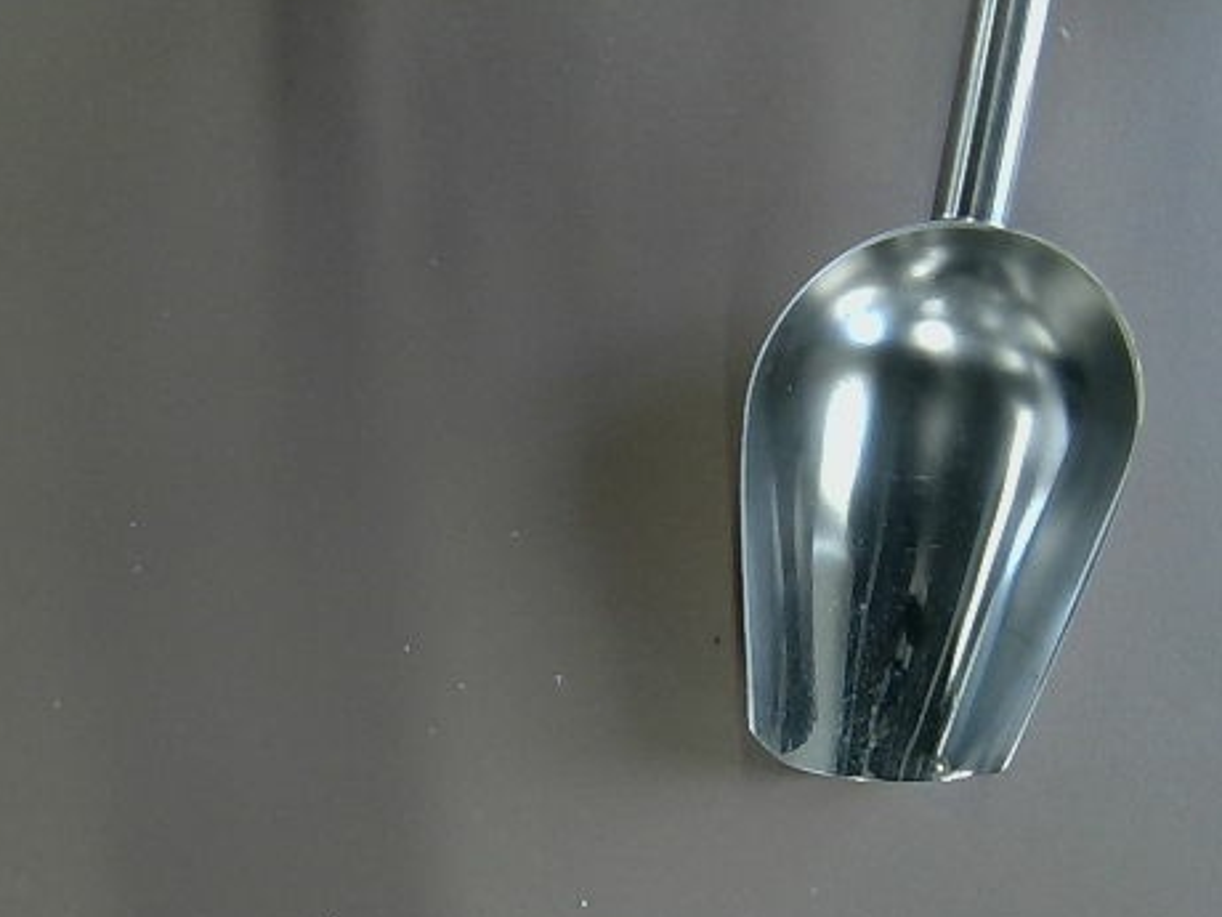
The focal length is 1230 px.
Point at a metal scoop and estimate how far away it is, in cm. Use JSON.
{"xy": [947, 397], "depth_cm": 31.3}
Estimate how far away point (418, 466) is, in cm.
34.0
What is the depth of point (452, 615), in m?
0.342
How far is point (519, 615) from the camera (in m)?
0.342
